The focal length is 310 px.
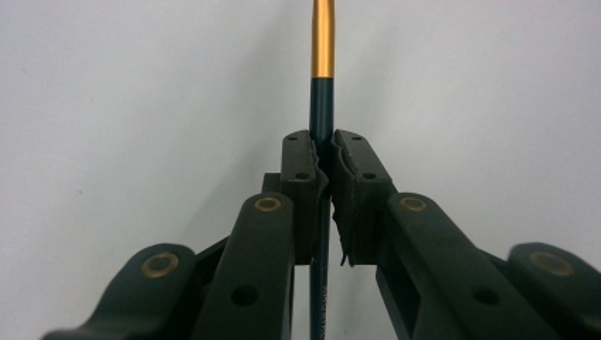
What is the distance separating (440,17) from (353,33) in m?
0.044

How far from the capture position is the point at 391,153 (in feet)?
0.486

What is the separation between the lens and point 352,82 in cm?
15.0

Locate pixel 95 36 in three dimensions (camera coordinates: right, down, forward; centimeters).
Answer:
(-10.2, -6.7, 15.2)

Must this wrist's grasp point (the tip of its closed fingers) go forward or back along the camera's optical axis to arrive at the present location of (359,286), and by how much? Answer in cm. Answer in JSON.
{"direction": "forward", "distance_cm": 3.3}

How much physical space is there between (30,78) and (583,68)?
27.2 cm

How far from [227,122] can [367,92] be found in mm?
70

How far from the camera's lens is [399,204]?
75 millimetres

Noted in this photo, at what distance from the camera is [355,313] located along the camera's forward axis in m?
0.145

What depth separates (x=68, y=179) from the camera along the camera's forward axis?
14.9 cm

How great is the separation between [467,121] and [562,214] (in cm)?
6.3

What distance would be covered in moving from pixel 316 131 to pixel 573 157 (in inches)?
5.39

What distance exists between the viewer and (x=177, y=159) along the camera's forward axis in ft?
0.488

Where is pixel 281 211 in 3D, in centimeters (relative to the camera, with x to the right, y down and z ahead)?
(-0.4, 1.0, 7.0)

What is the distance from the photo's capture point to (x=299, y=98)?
150 mm

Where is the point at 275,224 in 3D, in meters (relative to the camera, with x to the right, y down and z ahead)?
(-0.005, 0.012, 0.066)

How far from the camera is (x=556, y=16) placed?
0.492 ft

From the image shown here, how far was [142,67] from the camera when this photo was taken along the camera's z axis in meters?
0.151

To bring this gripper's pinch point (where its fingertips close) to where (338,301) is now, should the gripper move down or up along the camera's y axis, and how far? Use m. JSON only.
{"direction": "down", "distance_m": 0.056}

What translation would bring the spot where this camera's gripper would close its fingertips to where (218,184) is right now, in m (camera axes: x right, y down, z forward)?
(-0.049, 0.001, 0.036)

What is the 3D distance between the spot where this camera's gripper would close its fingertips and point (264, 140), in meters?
0.050

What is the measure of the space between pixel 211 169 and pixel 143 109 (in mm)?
45
